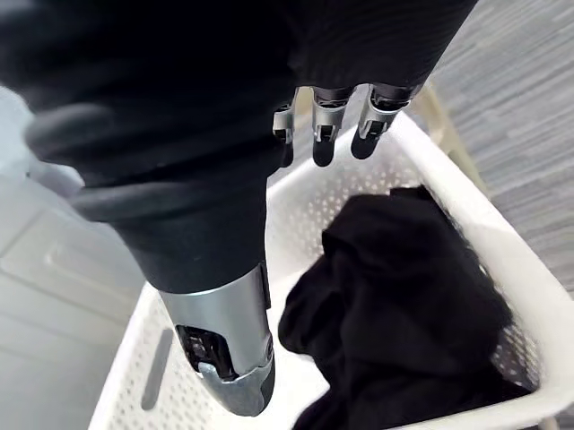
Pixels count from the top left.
If I'm looking through this camera, how far away is the basket at (x=503, y=242)?
[a] 5.4 in
[b] 3.7 in
[c] 2.6 in
[d] 7.9 in
a
If I drew a straight line from the basket at (x=503, y=242) to the spot at pixel (x=29, y=370), how long would it be?
[a] 10.5 in
[b] 15.1 in
[c] 21.8 in
[d] 7.3 in
c
How far does the spot at pixel (x=569, y=241) sit from the spot at pixel (x=441, y=203)?
[a] 24.7 in
[b] 12.1 in
a
Along the viewing direction, how far away is the spot at pixel (x=273, y=219)?
[a] 14.0 in
[b] 24.8 in
a
Please tell me the depth of the spot at pixel (x=29, y=370) as seen from the camera.
[a] 9.6 in
[b] 14.6 in
[c] 22.3 in
b
Range to the spot at pixel (x=52, y=354)?
[a] 15.8 in
[b] 22.9 in
[c] 10.9 in
a
Please tell me the depth of the spot at pixel (x=441, y=203) as seen from the camera.
[a] 4.4 in
[b] 2.6 in
[c] 12.5 in
[d] 7.4 in
d
Quick one: depth of the spot at pixel (x=230, y=323)?
[a] 2.7 in
[b] 4.7 in
a
